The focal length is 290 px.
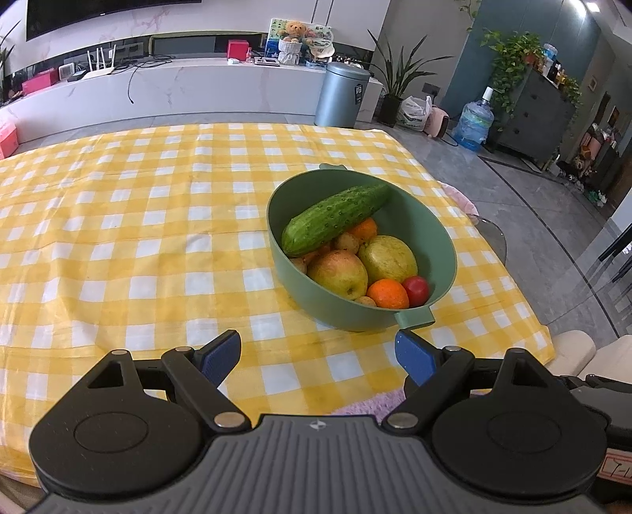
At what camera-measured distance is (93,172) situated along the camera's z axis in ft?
1.178

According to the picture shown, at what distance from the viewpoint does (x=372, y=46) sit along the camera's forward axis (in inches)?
62.16

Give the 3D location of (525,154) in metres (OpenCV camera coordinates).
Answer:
(2.215, -1.176, 2.396)

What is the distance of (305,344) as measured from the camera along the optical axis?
0.880 ft

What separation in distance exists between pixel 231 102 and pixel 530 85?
8.092 feet

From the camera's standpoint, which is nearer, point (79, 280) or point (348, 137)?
point (79, 280)

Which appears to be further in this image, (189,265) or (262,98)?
(262,98)

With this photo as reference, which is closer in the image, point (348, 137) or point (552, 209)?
point (348, 137)

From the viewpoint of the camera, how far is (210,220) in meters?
0.345

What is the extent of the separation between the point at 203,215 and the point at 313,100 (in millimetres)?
1526

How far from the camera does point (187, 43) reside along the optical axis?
1.262 m

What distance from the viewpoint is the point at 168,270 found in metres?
0.284

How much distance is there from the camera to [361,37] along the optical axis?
1513 mm

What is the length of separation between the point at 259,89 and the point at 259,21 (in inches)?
19.10

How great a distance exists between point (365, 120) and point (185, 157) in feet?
5.372

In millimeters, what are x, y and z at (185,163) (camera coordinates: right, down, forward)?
(-209, -161, 415)

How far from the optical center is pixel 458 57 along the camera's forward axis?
5.671ft

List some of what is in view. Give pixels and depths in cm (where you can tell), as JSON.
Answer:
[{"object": "yellow-green fruit", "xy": [389, 259]}, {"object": "cucumber", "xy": [336, 218]}, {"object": "yellow checked tablecloth", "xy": [138, 237], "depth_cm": 30.2}, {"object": "apple", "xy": [340, 273]}, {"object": "green bowl", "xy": [439, 237]}, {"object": "grey bin", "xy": [341, 95], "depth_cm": 139.2}]
